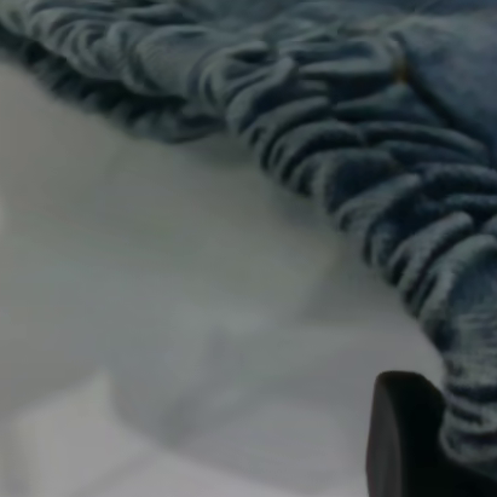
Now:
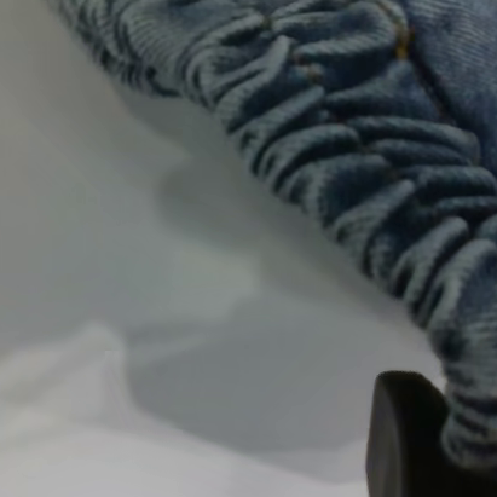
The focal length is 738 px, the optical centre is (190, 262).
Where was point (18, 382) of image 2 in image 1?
[64, 482]
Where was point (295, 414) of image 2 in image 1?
[311, 444]
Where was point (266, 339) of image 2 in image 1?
[263, 391]
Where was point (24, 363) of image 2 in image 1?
[64, 466]
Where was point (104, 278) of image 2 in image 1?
[108, 383]
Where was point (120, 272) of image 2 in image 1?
[119, 375]
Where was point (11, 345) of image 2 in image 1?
[49, 455]
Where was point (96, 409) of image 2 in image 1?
[133, 486]
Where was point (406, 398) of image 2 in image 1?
on the gripper
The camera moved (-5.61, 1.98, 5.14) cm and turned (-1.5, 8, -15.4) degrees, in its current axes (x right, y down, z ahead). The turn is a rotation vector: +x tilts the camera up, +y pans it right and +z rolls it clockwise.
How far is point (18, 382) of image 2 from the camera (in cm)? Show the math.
Same point in image 1: (64, 482)
Lens distortion: small
Without the rotation = (64, 482) rotated by (1.5, -8, 15.4) degrees = (-97, 413)
Disparity in x = -97 - 18 = -115 px
Pixels from centre = -97 - 190 = -287 px
Depth = (focal length * move right - pixels from centre * move ahead) / disparity = (738 * (-5.61) - (-287) * 5.14) / (-115) = (-4140.18 - (-1475.18)) / (-115) = -2665 / (-115) = 23.2 cm
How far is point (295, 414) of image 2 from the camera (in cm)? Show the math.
Same point in image 1: (311, 444)
Lens distortion: small
Without the rotation = (311, 444) rotated by (1.5, -8, 15.4) degrees = (159, 434)
Disparity in x = 159 - 295 = -136 px
Pixels from centre = 159 - 190 = -31 px
Depth = (focal length * move right - pixels from centre * move ahead) / disparity = (738 * (-5.61) - (-31) * 5.14) / (-136) = (-4140.18 - (-159.34)) / (-136) = -3980.84 / (-136) = 29.3 cm
